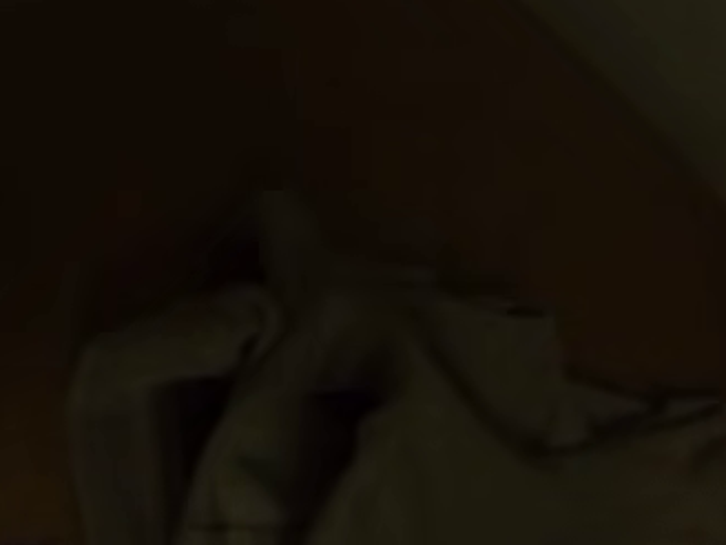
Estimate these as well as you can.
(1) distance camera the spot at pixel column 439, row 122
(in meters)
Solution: 0.341 metres
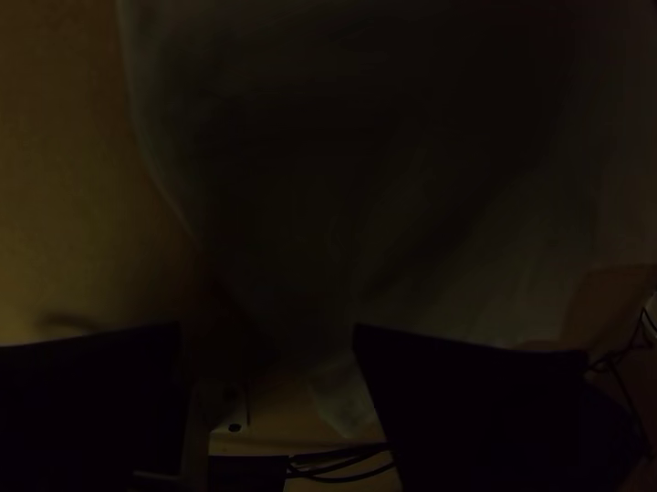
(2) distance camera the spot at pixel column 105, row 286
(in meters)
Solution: 0.103 metres
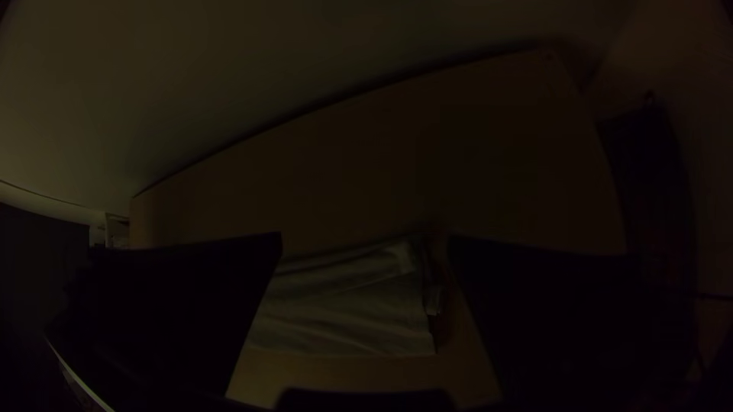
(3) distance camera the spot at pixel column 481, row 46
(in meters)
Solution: 0.368 metres
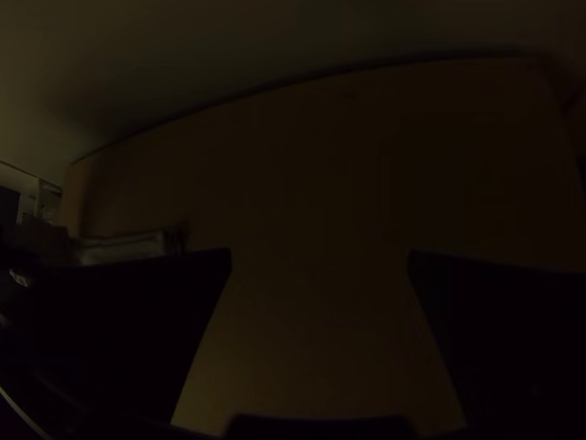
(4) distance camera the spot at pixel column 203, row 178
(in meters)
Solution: 0.419 metres
